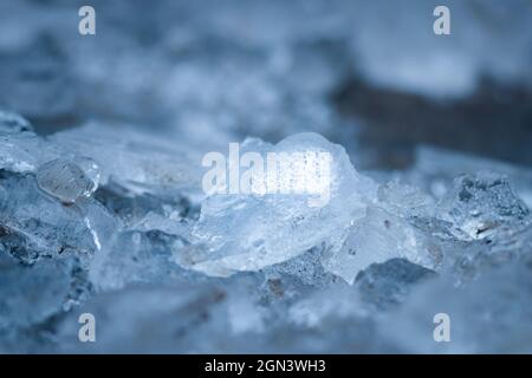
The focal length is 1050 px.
| camera depth of the ice chunk seen at column 278, row 216 (centimeters) | 39.4 |
| the ice chunk seen at column 278, row 216 ↔ the point at column 357, row 236 distance (centimeters) | 3.2 |
| the point at column 302, row 278 observed depth (centimeters) | 40.4 |
| true distance the point at column 302, row 278 to the point at column 1, row 216 (centimeters) | 12.1 |
| the point at column 1, row 216 depth estimate (centimeters) | 41.5 |
| camera range to the point at column 320, row 300 (centimeters) | 41.6 |
